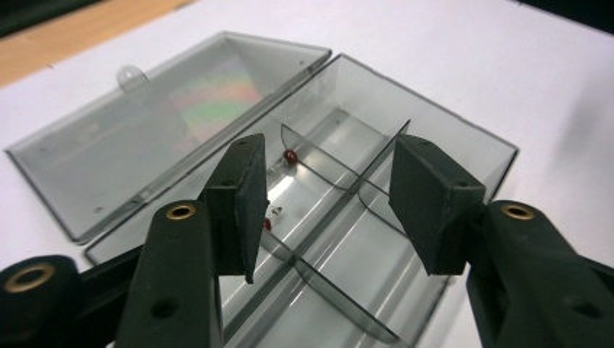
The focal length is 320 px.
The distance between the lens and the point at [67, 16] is thirteen inches.
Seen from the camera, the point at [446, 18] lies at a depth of thirteen inches.
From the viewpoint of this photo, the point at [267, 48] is eleven inches away.
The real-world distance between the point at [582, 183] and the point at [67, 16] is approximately nineteen inches.
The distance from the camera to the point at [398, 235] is seven inches.
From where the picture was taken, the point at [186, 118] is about nine inches away.
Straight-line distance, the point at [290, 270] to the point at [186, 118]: five inches.
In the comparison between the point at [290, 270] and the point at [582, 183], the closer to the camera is the point at [290, 270].
